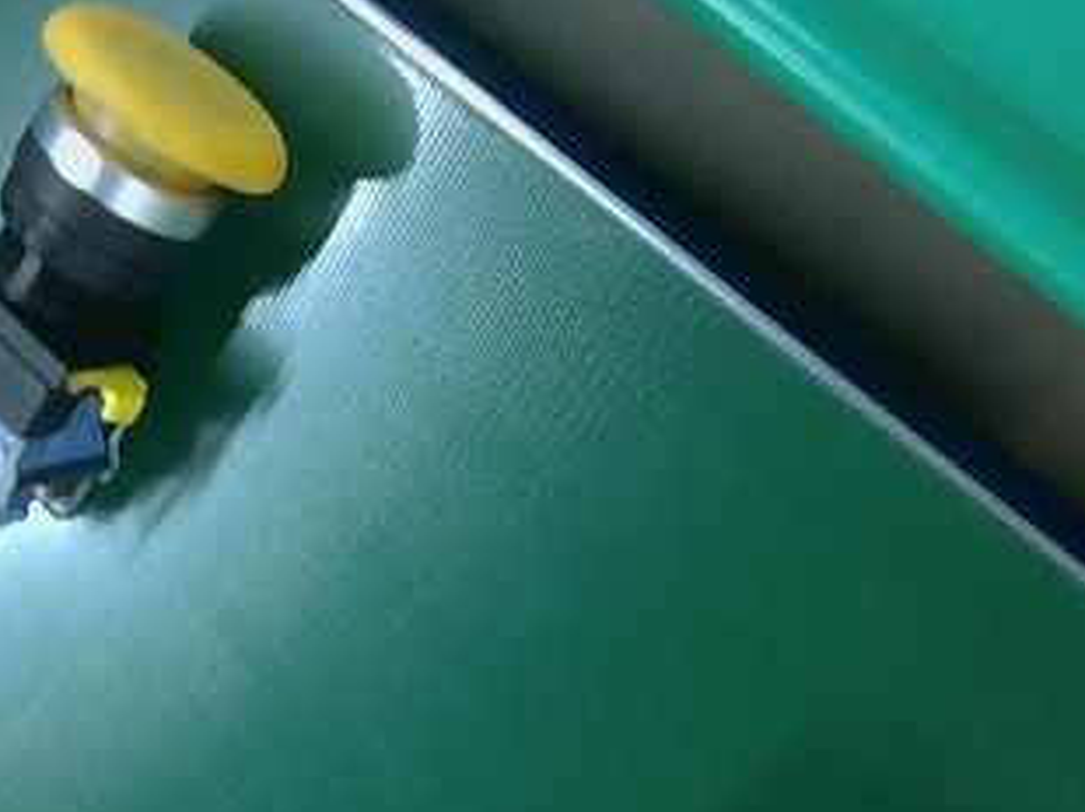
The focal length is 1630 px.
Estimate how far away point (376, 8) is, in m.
0.243
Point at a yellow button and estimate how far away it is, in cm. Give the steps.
Location: (127, 68)
Endpoints: (51, 15), (285, 174)
Span in the image = √((285 - 51)² + (174 - 15)²) = 283 px
Actual span ≈ 3.9 cm
Distance = focal length × actual span / span in the image = 1630 × 3.9 / 283 = 22.5 cm
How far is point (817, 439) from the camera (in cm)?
22.8
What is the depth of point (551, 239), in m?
0.238
